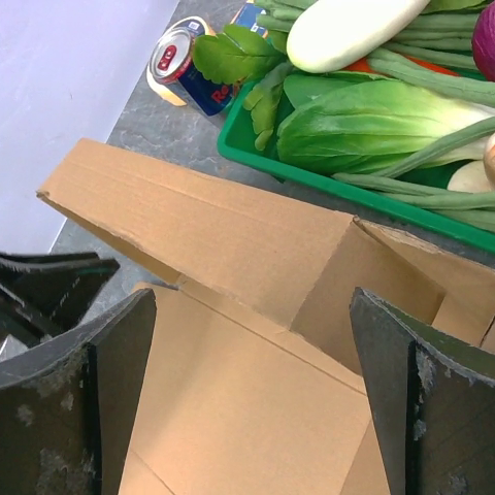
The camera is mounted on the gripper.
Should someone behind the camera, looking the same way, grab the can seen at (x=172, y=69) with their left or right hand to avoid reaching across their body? Left.
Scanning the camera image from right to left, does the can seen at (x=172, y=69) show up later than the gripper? Yes.
